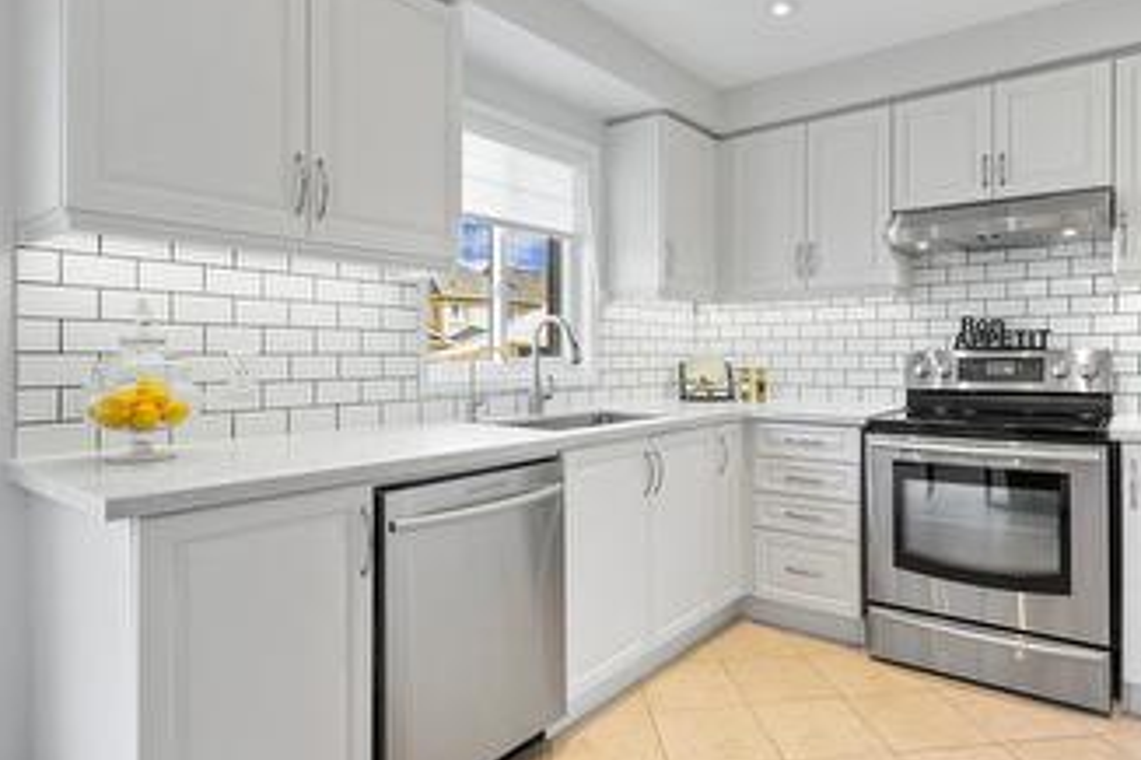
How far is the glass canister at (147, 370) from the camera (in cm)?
164.8
